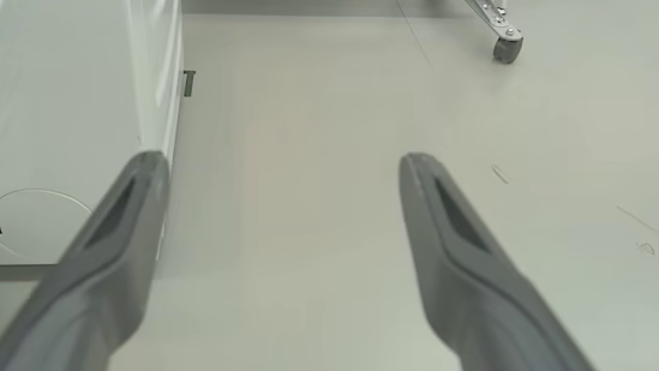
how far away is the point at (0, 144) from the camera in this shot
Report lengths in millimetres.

470 millimeters

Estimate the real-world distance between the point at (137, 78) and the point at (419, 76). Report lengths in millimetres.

627 millimeters

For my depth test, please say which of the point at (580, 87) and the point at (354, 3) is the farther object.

the point at (354, 3)

